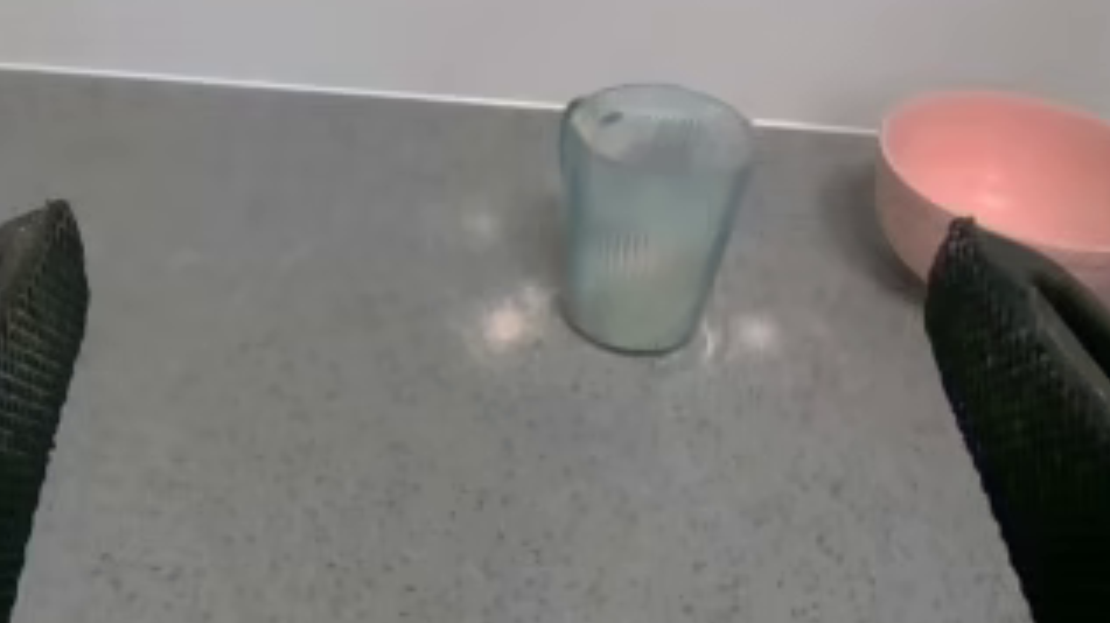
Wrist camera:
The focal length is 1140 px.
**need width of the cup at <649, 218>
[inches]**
3.0 in

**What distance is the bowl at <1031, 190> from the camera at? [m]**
0.609 m

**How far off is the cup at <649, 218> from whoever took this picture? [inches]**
20.2 in

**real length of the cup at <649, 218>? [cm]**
12.9 cm

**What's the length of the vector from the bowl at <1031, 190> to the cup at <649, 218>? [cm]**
24.8 cm

